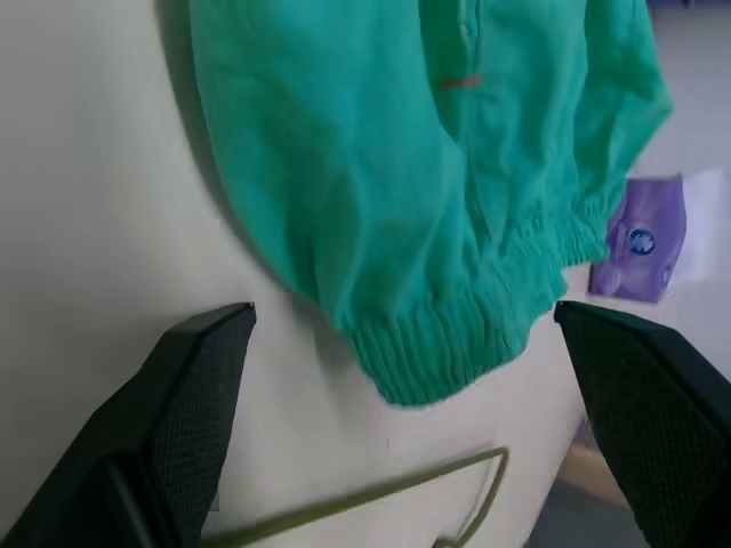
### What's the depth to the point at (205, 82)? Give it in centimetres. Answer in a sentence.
I'd say 8.3 cm.

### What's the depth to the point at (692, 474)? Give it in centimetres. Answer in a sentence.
I'd say 6.2 cm.

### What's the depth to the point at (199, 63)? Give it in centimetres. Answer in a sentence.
I'd say 8.2 cm.

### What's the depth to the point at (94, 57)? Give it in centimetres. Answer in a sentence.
I'd say 7.4 cm.

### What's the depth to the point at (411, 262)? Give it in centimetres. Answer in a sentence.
I'd say 10.7 cm.

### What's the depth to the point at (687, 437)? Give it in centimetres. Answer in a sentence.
I'd say 6.3 cm.

